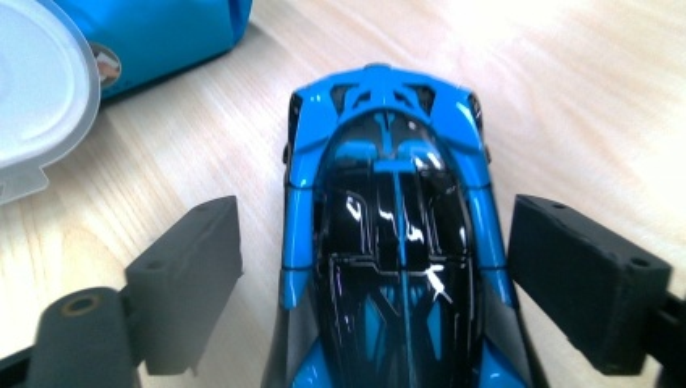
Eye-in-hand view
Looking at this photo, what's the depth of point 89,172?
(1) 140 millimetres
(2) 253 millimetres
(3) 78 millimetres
1
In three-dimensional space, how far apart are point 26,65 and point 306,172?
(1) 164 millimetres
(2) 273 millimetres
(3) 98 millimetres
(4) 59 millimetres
3
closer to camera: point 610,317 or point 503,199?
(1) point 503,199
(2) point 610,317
2
